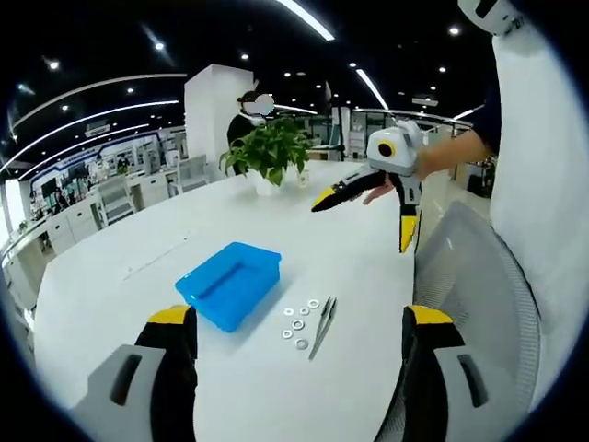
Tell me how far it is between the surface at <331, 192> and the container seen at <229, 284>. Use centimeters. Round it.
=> 25
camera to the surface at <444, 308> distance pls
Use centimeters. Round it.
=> 23
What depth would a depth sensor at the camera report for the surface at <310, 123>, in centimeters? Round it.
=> 525
